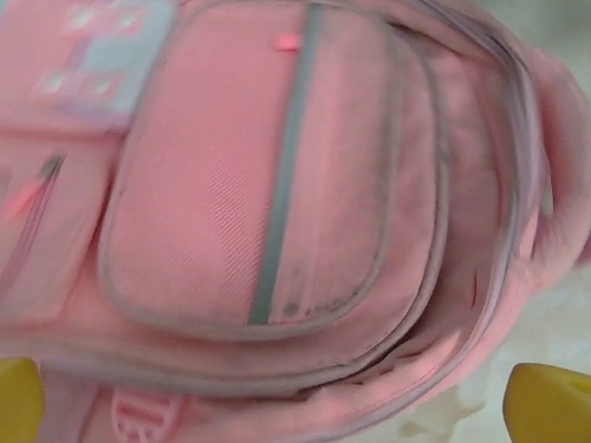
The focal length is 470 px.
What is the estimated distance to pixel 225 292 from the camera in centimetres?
21.8

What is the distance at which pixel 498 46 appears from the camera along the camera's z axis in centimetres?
26.3

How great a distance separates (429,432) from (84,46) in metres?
0.319

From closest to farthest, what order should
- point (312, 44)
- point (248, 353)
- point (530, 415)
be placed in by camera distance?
point (530, 415)
point (248, 353)
point (312, 44)

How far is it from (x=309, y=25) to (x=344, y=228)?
5.37 inches

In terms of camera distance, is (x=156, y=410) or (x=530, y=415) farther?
(x=156, y=410)

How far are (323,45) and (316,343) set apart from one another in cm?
17.1

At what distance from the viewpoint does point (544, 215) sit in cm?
21.8

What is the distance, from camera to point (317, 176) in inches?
9.42

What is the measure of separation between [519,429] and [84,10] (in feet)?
1.175

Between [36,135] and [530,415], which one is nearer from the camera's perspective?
[530,415]

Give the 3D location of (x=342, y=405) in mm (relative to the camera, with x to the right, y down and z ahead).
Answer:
(21, 83, 210)

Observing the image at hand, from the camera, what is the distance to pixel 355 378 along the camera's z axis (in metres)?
0.215

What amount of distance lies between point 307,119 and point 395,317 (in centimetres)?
11.3

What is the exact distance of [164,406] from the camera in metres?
0.215

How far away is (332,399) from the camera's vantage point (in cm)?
21.2

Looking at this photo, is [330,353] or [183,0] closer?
[330,353]

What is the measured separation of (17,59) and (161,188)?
0.165 m

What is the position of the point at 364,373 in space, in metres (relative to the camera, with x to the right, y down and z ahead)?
(0.031, 0.070, 0.215)

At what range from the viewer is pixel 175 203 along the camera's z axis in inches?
9.46

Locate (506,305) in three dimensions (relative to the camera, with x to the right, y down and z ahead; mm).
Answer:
(95, 38, 216)

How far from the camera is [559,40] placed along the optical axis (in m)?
0.332

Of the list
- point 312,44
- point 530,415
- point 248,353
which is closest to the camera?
point 530,415
